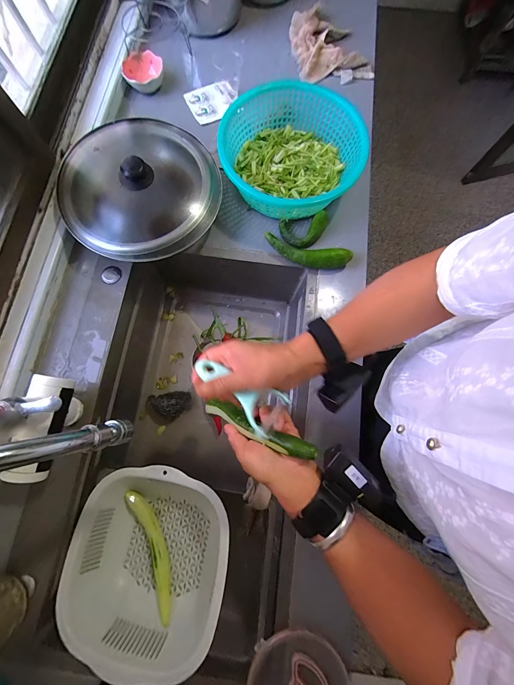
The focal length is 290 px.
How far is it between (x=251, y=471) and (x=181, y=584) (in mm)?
356

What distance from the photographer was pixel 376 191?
1.503 metres

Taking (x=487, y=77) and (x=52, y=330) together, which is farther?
(x=487, y=77)

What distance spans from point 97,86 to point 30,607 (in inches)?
38.69

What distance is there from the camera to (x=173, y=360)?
0.716 metres

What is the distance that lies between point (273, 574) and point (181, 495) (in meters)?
0.209

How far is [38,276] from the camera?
0.525 meters

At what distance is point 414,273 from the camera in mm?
346

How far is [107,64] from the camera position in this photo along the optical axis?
0.620 m

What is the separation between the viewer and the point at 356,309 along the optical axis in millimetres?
360

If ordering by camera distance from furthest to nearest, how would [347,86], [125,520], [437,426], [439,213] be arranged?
[439,213] > [347,86] > [125,520] > [437,426]

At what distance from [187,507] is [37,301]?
0.485 metres

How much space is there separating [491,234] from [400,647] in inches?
15.29

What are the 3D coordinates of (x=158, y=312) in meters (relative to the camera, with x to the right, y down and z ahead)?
(-0.255, -0.080, 0.730)

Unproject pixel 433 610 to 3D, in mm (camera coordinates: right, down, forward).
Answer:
(163, 248, 283)

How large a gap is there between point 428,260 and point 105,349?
1.807 feet

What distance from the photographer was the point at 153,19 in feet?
2.136

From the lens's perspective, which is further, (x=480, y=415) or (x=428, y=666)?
(x=428, y=666)

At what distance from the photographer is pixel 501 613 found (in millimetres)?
199

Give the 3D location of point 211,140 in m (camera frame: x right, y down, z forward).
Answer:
(-0.109, -0.480, 0.656)

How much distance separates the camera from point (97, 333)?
1.814 feet

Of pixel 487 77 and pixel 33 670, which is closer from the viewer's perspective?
pixel 33 670

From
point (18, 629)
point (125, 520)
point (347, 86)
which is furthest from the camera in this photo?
point (347, 86)
